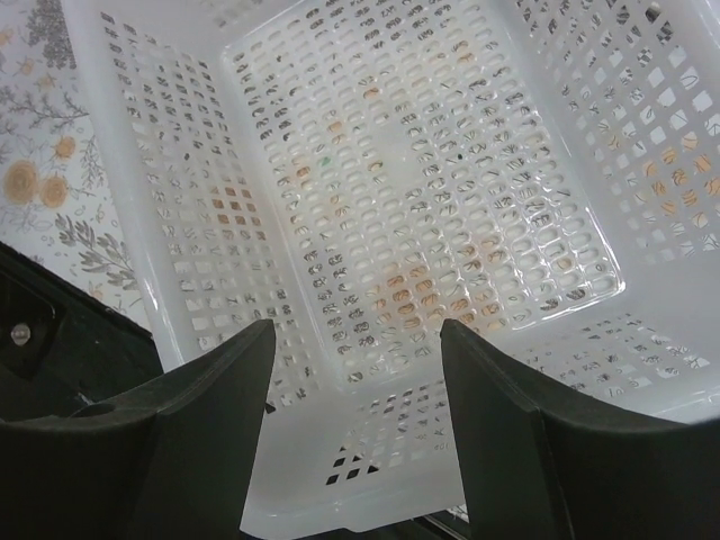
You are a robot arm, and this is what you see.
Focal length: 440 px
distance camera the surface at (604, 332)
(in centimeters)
Roughly 23.6 cm

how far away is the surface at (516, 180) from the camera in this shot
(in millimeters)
Roughly 269 mm

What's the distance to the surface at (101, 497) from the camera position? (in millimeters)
Roughly 57 mm

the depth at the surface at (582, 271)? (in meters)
Roughly 0.254 m

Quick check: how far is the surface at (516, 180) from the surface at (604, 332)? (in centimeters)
Roughly 10.1 cm

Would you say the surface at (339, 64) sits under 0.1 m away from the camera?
Nope

